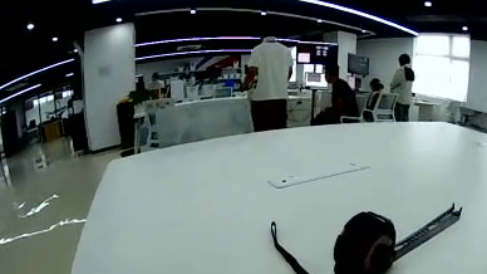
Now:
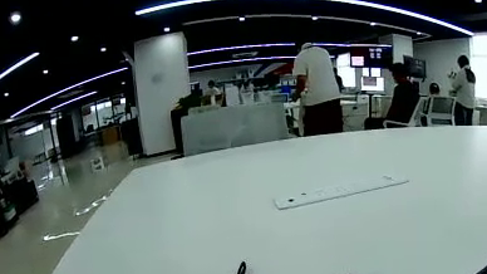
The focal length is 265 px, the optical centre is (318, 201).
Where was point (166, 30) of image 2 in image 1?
[118, 20]
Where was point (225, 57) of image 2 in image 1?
[170, 49]
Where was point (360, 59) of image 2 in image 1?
[307, 56]
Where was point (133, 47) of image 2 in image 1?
[84, 36]
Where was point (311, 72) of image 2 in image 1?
[266, 66]
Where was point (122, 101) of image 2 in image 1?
[65, 94]
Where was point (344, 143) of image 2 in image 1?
[311, 136]
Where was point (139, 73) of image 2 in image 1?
[88, 65]
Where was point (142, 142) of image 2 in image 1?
[87, 138]
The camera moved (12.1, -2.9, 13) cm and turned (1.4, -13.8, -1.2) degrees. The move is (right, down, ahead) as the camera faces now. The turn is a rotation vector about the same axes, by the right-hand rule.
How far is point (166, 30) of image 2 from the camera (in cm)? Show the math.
In image 1: (118, 20)
Lens distortion: too large to triangulate
Depth by eye ~ 388.8 cm
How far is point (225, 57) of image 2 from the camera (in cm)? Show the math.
In image 1: (170, 49)
Lens distortion: too large to triangulate
Depth by eye ~ 534.7 cm
